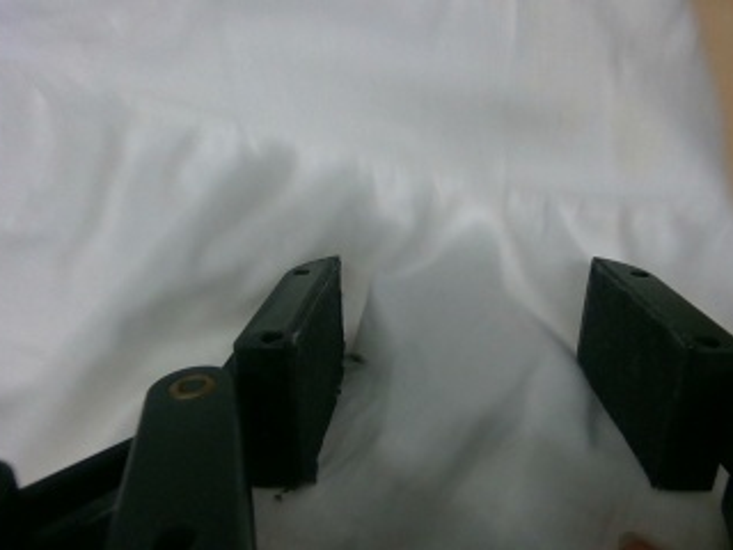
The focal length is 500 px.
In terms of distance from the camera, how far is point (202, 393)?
0.07m

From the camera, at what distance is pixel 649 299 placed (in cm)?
7.8

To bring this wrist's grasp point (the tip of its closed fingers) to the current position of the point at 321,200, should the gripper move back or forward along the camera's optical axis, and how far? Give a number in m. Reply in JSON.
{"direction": "forward", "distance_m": 0.027}

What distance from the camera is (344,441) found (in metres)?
0.10

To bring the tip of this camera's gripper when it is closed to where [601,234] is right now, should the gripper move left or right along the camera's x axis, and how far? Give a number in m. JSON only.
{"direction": "right", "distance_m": 0.041}

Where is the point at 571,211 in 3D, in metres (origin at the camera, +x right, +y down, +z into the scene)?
(0.055, -0.017, 0.129)

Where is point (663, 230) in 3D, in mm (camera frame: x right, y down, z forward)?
(78, -12, 123)

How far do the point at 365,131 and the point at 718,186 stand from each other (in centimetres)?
10.3

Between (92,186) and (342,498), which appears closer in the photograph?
(342,498)

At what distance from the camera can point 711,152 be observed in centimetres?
14.2

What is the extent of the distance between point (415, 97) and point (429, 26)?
3.1cm

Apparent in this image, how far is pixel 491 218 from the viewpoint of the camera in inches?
5.12

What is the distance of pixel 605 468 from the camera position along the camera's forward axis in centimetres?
8.6

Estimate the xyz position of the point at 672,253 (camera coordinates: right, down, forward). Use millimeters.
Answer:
(76, -5, 117)

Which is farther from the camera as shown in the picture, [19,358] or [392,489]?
[19,358]

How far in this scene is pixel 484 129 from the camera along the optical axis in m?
0.15

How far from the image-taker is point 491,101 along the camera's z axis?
0.15m

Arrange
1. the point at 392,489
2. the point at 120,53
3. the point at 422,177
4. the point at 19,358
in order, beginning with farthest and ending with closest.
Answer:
the point at 120,53, the point at 422,177, the point at 19,358, the point at 392,489

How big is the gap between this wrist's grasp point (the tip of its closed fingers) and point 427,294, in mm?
7

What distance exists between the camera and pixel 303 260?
0.13 m

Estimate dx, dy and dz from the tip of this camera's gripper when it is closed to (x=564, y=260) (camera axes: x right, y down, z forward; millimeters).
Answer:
(29, -10, 8)

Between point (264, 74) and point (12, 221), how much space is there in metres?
0.08

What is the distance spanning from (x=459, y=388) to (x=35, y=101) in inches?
6.51

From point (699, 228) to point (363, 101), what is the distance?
10.5 centimetres

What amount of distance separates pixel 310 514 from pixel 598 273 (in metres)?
0.07

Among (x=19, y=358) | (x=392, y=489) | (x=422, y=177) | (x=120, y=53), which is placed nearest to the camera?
(x=392, y=489)

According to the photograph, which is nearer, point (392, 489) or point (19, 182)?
point (392, 489)
